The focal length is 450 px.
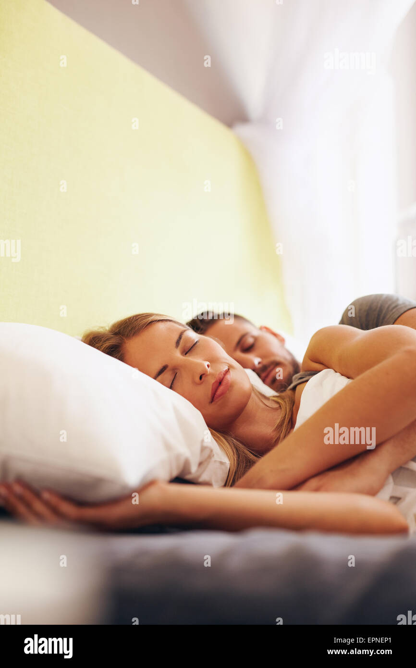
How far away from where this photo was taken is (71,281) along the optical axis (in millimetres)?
1229

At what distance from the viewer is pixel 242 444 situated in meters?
0.87

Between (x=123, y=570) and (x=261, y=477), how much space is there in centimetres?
25

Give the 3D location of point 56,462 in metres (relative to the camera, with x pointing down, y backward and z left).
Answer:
(0.15, -0.53, 0.18)

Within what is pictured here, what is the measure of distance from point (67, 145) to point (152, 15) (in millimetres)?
743

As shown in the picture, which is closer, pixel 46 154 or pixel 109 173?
pixel 46 154

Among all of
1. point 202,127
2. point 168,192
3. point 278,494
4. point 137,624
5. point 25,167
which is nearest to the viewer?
point 137,624

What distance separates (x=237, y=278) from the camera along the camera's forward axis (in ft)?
7.14

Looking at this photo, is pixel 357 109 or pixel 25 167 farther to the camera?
pixel 357 109

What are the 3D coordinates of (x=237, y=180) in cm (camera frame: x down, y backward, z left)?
(-77, -225, -15)

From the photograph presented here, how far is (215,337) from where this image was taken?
1349 mm

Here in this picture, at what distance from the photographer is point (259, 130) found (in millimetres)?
2396

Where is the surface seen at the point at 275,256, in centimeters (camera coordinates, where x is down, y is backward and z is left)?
(-43, -250, -38)

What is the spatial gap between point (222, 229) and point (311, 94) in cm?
82

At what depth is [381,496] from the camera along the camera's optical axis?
64 cm

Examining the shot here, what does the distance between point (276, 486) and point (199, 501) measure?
0.46 ft

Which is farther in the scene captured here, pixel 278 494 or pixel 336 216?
pixel 336 216

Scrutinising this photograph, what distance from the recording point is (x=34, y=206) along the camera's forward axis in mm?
1111

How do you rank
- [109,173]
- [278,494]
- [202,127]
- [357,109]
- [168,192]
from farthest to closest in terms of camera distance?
[357,109]
[202,127]
[168,192]
[109,173]
[278,494]

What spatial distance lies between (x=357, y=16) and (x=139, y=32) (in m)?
0.88

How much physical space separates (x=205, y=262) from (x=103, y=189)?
0.67 m

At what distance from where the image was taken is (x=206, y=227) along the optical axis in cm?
198

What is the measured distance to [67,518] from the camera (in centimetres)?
54
